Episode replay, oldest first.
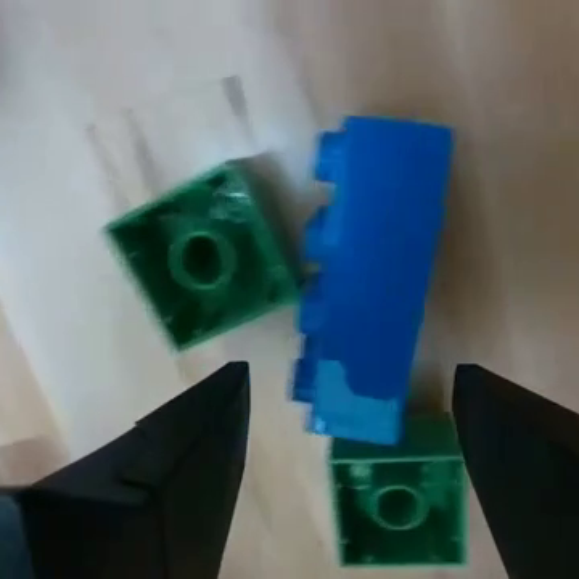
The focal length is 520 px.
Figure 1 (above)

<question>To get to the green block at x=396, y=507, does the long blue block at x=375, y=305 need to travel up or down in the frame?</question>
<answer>Down</answer>
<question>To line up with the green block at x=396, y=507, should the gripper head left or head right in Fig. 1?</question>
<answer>Right</answer>
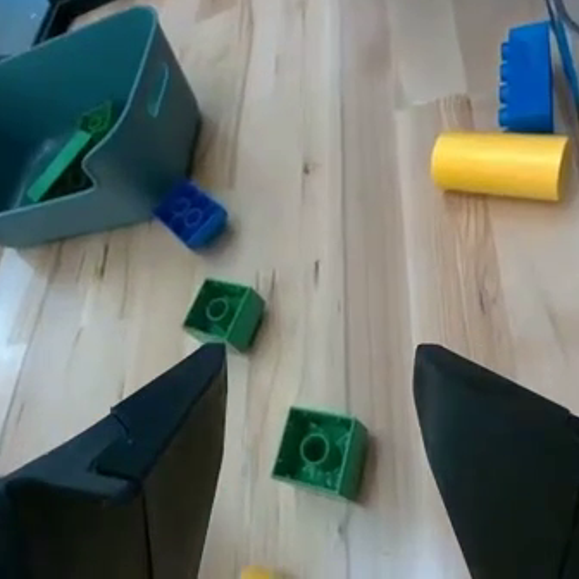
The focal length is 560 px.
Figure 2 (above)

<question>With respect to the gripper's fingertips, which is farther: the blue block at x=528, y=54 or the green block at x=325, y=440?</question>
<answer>The blue block</answer>
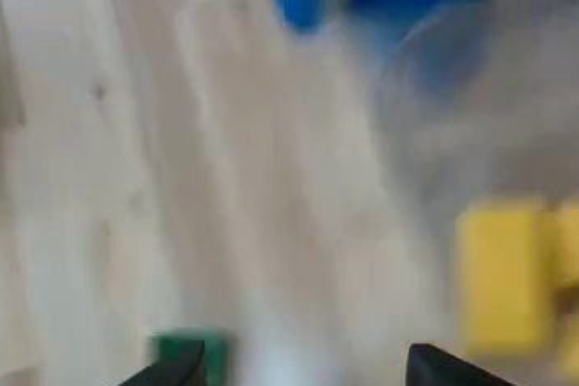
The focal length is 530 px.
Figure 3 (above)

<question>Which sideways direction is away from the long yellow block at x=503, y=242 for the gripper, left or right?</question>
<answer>Left</answer>
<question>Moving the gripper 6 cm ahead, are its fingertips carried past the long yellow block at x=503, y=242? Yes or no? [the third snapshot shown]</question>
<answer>No</answer>
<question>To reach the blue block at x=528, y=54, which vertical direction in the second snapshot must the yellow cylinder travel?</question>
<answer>Up</answer>
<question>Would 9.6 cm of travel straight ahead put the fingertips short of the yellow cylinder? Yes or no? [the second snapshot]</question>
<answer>Yes</answer>
